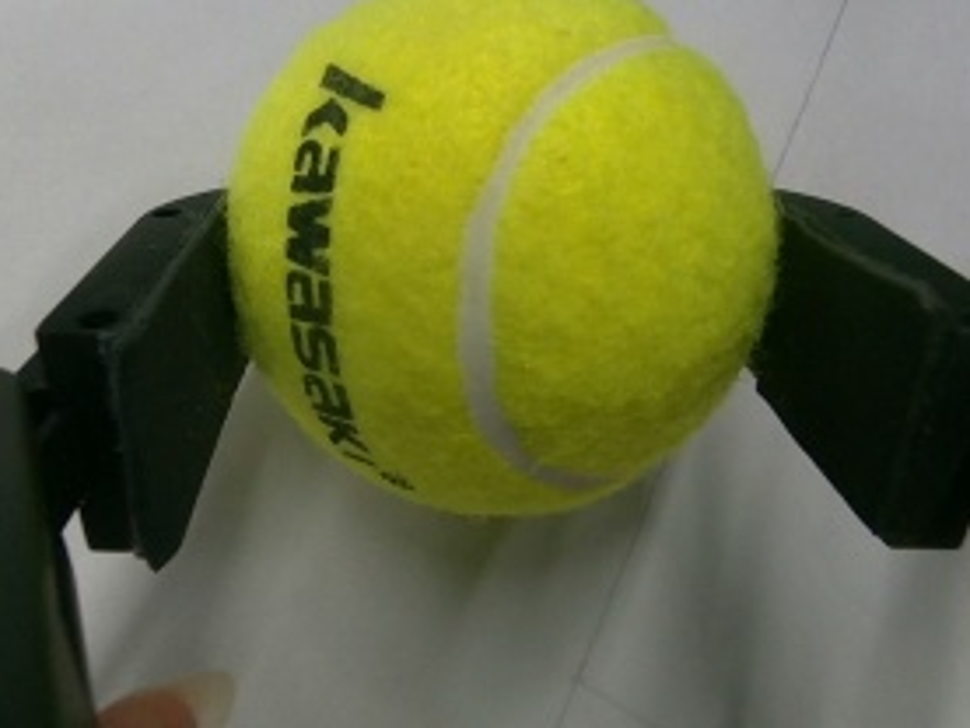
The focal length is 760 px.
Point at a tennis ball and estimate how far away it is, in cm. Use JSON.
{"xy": [502, 204], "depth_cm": 6.4}
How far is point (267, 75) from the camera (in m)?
0.149
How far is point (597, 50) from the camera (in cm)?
6.9
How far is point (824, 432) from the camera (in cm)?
8.7
